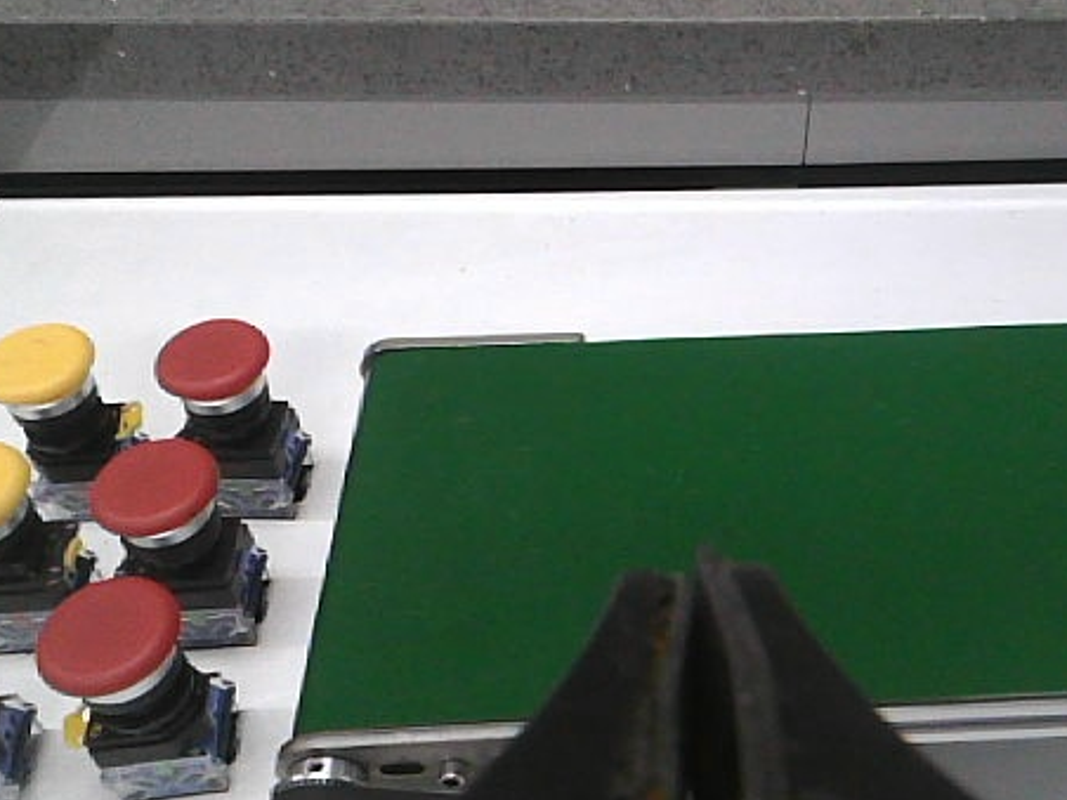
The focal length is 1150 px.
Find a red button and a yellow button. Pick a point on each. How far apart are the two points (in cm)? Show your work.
Red button: pixel (215, 359), depth ≈ 40.4 cm
Yellow button: pixel (41, 362), depth ≈ 40.4 cm
Offset in the image plane ≈ 6.0 cm
Depth offset = 40.4 − 40.4 = 0.0 cm
Straight-line distance = √(offset in the image plane² + depth offset²) = √(6.0² + 0.0²) = 6.0 cm
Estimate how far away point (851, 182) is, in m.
0.61
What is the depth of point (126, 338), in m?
0.52
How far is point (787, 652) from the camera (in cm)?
9.7
